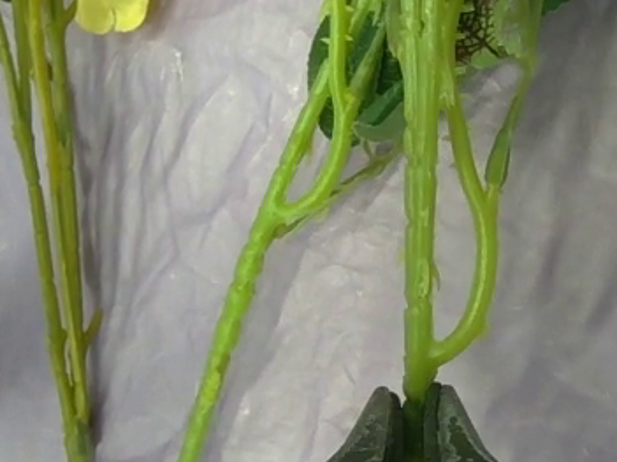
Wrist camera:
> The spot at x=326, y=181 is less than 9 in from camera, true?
yes
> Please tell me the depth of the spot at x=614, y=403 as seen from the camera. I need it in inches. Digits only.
6.0
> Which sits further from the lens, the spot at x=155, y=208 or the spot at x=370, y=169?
spot at x=155, y=208
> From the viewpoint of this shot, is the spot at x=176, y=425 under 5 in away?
no
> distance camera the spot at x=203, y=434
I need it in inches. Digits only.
8.0
